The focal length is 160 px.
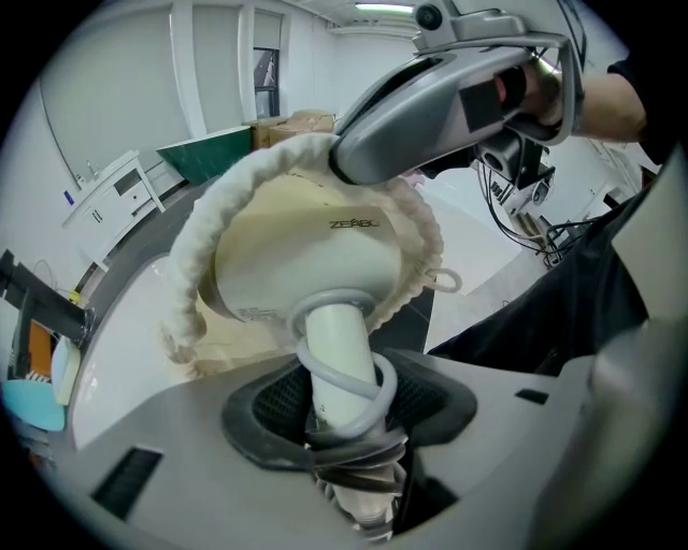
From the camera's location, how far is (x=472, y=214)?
2.502 ft

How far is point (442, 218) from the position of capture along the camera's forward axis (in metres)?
0.829

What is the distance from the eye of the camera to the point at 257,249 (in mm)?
82

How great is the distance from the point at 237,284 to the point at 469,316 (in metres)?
1.676

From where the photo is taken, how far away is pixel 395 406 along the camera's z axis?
0.228ft

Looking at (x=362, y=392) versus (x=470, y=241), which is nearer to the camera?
(x=362, y=392)

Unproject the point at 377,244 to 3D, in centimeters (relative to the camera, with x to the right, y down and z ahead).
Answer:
(1.8, -1.6, 8.2)

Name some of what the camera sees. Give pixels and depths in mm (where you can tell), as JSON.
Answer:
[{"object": "grey cord", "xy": [366, 392]}, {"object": "hair dryer", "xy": [313, 254], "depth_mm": 82}]

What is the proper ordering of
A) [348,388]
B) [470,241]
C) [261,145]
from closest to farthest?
[348,388], [470,241], [261,145]

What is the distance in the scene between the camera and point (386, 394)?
0.065 metres

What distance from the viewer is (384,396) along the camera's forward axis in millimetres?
64

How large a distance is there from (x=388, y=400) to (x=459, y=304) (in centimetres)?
156.8

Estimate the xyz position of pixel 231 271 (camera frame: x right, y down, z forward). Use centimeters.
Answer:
(-6.4, -0.2, 8.3)

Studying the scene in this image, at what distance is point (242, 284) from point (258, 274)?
0.50 inches

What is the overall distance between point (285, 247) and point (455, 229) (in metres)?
1.068

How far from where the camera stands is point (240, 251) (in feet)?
0.269

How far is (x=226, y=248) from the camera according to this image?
8.2cm

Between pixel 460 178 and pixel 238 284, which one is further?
pixel 460 178
